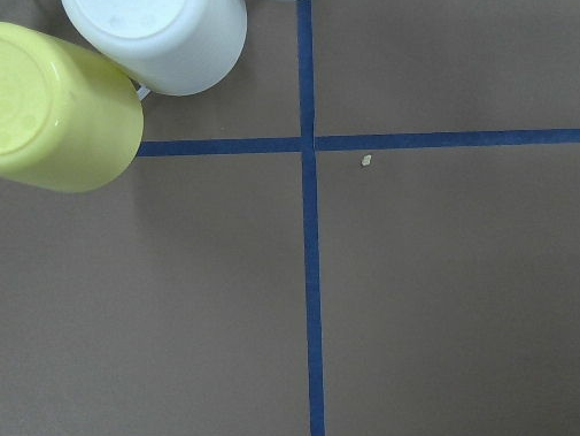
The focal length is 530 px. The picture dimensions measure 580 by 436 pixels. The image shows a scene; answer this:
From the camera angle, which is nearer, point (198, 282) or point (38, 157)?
point (38, 157)

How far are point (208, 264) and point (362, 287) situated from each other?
105 millimetres

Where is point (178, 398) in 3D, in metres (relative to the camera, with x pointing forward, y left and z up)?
(0.365, 0.076, -0.123)

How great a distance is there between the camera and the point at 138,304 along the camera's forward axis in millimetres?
362

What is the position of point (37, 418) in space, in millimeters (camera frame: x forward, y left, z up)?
(365, 172, -136)

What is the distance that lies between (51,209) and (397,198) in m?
0.232

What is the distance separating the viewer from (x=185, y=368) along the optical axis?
0.364 m

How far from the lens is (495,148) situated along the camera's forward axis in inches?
14.14

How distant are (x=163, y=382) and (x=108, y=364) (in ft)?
0.128

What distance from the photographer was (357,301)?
14.30 inches

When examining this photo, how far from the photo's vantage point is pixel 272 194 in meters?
0.359

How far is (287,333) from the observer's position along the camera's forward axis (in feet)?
1.195

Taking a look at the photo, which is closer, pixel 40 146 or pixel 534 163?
pixel 40 146

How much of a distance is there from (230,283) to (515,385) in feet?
0.683

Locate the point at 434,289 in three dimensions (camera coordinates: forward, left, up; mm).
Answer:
(364, -98, -48)

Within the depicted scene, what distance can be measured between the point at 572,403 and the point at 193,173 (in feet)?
1.000

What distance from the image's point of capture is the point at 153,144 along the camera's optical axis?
1.170ft

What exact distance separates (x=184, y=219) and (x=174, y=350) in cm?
8.9

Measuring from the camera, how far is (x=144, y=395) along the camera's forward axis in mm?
365

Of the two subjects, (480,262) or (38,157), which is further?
(480,262)

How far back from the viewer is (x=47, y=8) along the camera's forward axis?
0.350 metres
